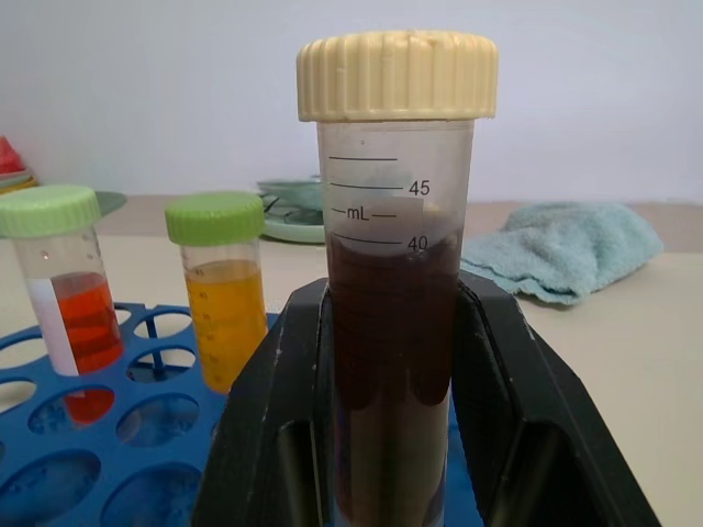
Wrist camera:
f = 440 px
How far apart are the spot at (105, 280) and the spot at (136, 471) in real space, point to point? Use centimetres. 8.4 centimetres
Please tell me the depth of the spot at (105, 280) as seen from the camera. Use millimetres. 184 millimetres
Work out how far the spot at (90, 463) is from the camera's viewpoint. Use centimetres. 14.6 centimetres
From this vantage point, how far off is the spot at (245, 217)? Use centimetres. 14.9 centimetres
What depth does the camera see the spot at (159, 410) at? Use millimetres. 175 millimetres
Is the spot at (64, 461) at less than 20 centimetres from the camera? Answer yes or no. yes
